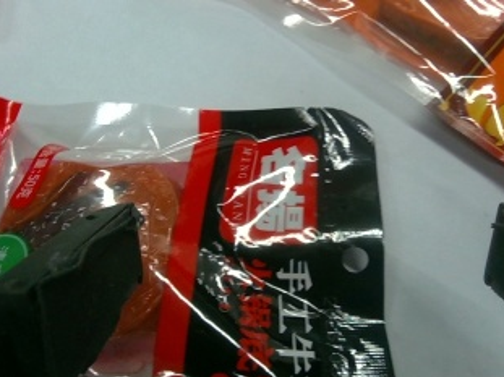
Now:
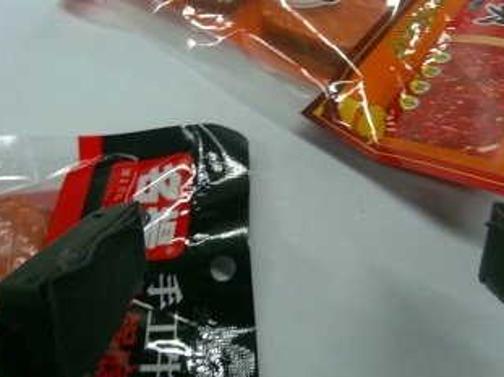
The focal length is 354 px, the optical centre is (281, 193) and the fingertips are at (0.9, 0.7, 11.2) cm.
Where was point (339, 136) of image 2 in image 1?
[466, 134]
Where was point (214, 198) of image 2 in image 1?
[341, 186]
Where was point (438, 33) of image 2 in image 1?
out of view
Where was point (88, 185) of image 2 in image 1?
[213, 160]
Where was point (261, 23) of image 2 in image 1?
[378, 5]
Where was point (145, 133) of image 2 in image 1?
[264, 112]
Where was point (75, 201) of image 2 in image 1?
[202, 176]
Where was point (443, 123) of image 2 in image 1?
out of view
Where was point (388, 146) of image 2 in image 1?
out of view
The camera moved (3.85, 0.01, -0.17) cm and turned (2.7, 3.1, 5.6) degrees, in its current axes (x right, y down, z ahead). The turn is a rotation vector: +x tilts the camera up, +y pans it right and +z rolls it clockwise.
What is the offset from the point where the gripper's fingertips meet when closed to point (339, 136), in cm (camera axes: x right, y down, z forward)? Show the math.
Match in image 1: (466, 134)
Lens distortion: small
Without the rotation = (466, 134) rotated by (-2.7, -3.1, -5.6) degrees = (435, 136)
Disparity in x = 435 − 339 = 96 px
Pixels from centre = 435 − 281 = 154 px
Depth = (focal length × move right − pixels from centre × move ahead) ÷ disparity = (354 × 3.85 − 154 × (-0.17)) ÷ 96 = (1362.9 − (-26.18)) ÷ 96 = 1389.08 ÷ 96 = 14.5 cm
Right of the camera = (x − centre x) × depth ÷ focal length = (339 − 281) × 14.5 ÷ 354 = 2.4 cm
Down from the camera = (y − centre y) × depth ÷ focal length = (136 − 193) × 14.5 ÷ 354 = -2.3 cm
From the fingertips = (right, down, depth) − fingertips = (2.4, -2.3, 14.5) − (0.9, 0.7, 11.2) = (1.5, -3.0, 3.3) cm
Between the fingers? no
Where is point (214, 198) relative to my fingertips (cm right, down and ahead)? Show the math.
Match in image 1: (341, 186)
Lens distortion: small
Without the rotation = (341, 186) rotated by (-2.7, -3.1, -5.6) degrees = (321, 198)
Disparity in x = 321 − 214 = 107 px
Pixels from centre = 321 − 281 = 40 px
Depth = (focal length × move right − pixels from centre × move ahead) ÷ disparity = (354 × 3.85 − 40 × (-0.17)) ÷ 107 = (1362.9 − (-6.8)) ÷ 107 = 1369.7 ÷ 107 = 12.8 cm
Right of the camera = (x − centre x) × depth ÷ focal length = (214 − 281) × 12.8 ÷ 354 = -2.4 cm
Down from the camera = (y − centre y) × depth ÷ focal length = (198 − 193) × 12.8 ÷ 354 = 0.2 cm
From the fingertips = (right, down, depth) − fingertips = (-2.4, 0.2, 12.8) − (0.9, 0.7, 11.2) = (-3.3, -0.5, 1.6) cm
Between the fingers? no
